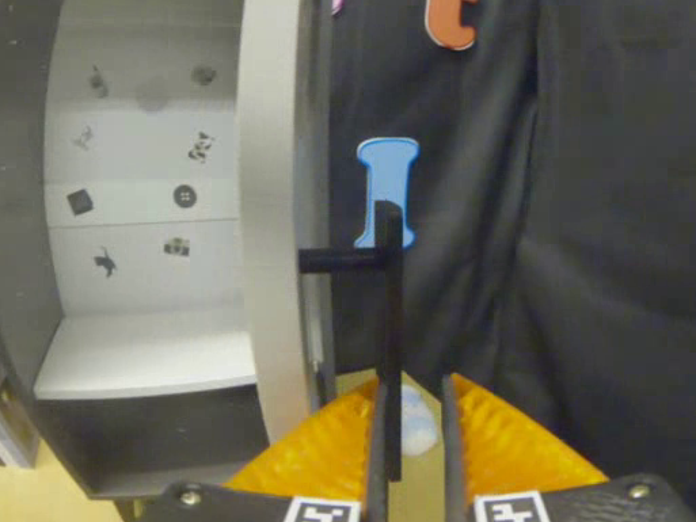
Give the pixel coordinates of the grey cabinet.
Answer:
[7,244]

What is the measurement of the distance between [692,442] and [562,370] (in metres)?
0.439

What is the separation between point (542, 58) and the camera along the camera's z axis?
105.7 cm

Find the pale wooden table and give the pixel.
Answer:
(7,515)

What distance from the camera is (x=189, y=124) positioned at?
0.645 meters

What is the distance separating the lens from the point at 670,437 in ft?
2.455

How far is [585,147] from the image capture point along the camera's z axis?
970 mm

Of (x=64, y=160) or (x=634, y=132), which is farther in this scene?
(x=634, y=132)

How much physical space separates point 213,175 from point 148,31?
29.8 cm

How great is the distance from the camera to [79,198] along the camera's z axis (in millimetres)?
593

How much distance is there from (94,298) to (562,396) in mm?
1128

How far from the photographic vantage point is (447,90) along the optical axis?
3.391 ft

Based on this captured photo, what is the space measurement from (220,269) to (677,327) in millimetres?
924

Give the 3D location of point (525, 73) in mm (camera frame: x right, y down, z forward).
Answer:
(483, -592, 1058)

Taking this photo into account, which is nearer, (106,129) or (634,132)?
(106,129)

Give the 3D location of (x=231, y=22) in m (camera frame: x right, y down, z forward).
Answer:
(-0.213, -0.442, 0.624)

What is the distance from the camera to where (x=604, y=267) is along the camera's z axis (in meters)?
0.944

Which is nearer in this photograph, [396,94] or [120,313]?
[120,313]

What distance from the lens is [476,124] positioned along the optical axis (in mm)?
1074
